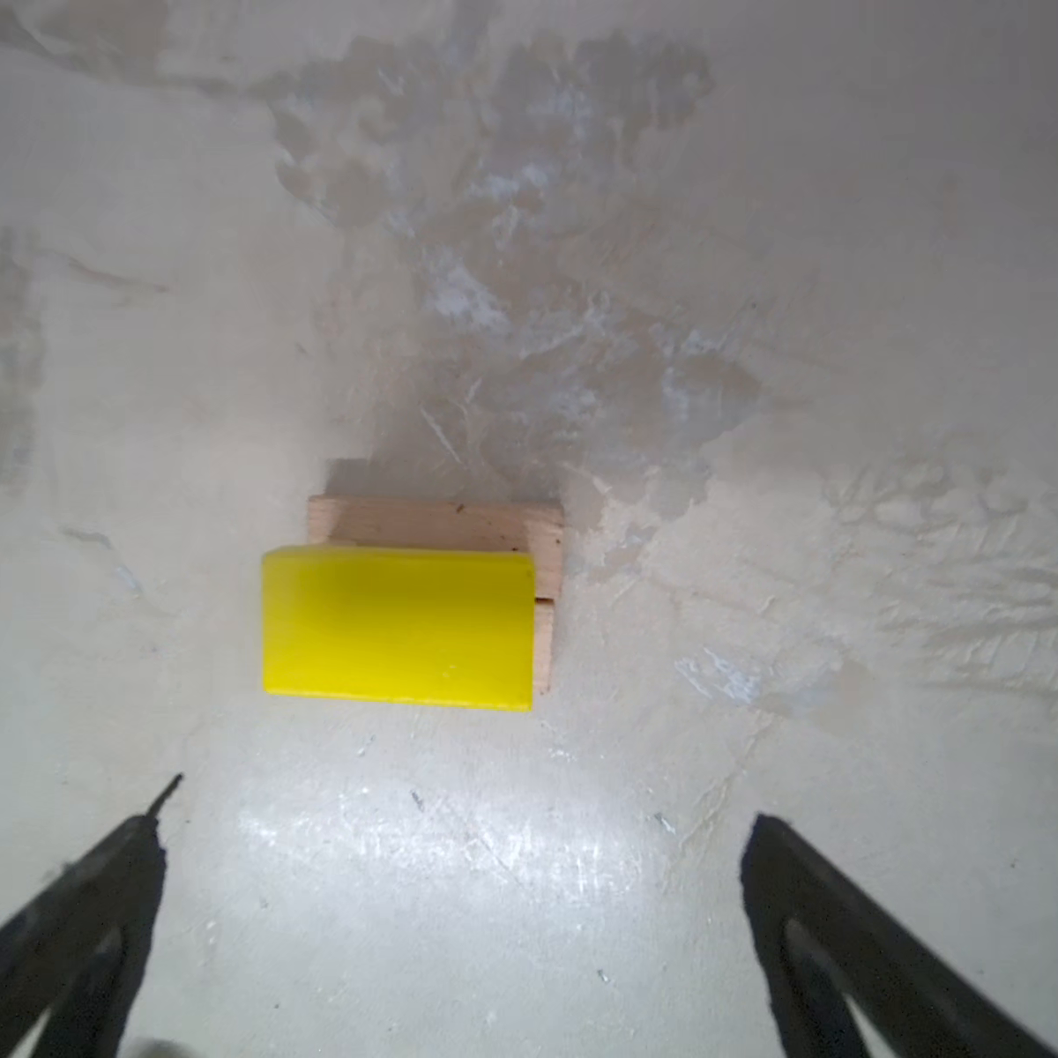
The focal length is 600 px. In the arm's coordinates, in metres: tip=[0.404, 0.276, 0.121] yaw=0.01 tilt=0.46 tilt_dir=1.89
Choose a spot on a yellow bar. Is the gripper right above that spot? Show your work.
Yellow bar: at (396, 627)
Spot straight below the gripper: (492, 681)
Offset right in the picture ~ -0.018 m
Offset up in the picture ~ 0.027 m
Picture right, in the arm's axes = (cos(yaw), sin(yaw)) = (cos(0.01), sin(0.01)) = (1.000, 0.010)
Picture up, in the arm's axes = (-sin(yaw), cos(yaw)) = (-0.010, 1.000)
Move = offset right * picture right + offset up * picture up = -0.018 * (1.000, 0.010) + 0.027 * (-0.010, 1.000) = (-0.018, 0.027) m
Goal = tip + move = (0.404, 0.276) + (-0.018, 0.027) = (0.386, 0.303) m
Length of the move = sqrt((-0.018)**2 + 0.027**2) = 0.032 m
Lined up (within 0.02 m)? 0.032 >= 0.02, so no
